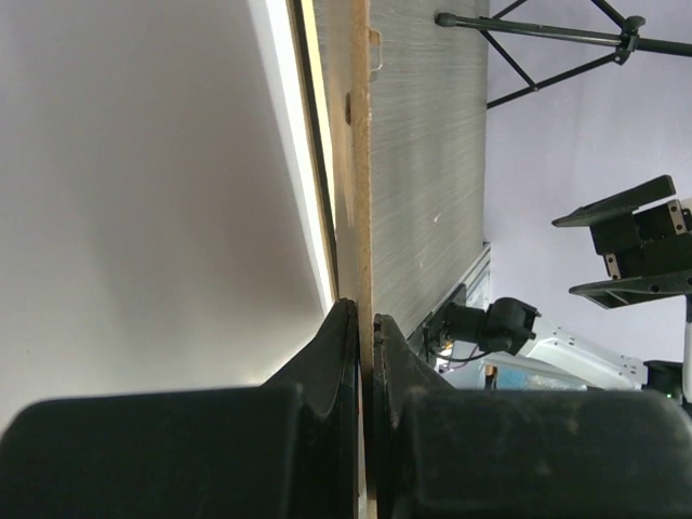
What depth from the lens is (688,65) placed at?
755mm

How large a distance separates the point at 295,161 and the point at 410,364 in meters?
0.336

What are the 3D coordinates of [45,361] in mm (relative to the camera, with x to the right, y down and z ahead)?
(-158, 54, 256)

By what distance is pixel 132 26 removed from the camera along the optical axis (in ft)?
0.892

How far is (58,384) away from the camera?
10.37 inches

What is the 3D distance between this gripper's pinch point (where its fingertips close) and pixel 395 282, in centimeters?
48.3

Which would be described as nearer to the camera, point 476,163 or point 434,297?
point 434,297

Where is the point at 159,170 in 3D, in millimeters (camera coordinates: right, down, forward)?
(-116, -56, 300)

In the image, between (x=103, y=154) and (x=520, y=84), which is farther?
(x=520, y=84)

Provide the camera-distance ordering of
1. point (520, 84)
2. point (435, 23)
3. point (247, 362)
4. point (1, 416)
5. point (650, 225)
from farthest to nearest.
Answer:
point (520, 84) > point (435, 23) > point (650, 225) > point (247, 362) > point (1, 416)

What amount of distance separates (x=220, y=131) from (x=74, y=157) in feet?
0.343

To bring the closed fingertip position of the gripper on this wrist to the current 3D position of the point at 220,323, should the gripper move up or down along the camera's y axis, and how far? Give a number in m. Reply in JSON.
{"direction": "down", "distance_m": 0.029}

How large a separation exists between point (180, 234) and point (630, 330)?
3.364 ft

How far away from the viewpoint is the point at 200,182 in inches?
12.91

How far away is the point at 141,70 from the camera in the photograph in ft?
0.920

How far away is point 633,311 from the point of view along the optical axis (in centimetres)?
98.0

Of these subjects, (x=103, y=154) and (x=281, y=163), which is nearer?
(x=103, y=154)

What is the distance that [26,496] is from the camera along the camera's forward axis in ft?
0.100

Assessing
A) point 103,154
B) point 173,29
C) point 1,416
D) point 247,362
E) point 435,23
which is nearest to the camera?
point 1,416

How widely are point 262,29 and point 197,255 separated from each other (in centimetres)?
17.7

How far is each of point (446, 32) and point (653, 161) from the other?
487 mm

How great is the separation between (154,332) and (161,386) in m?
0.039

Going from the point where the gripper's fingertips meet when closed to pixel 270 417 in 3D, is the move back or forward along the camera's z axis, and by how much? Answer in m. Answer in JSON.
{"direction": "back", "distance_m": 0.116}

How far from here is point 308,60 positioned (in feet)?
1.276

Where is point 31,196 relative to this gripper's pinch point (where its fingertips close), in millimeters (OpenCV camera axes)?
(-163, -50, 92)

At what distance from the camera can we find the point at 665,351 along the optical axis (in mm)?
977

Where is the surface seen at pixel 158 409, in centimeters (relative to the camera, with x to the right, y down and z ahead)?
(-1.3, 1.1, 3.4)
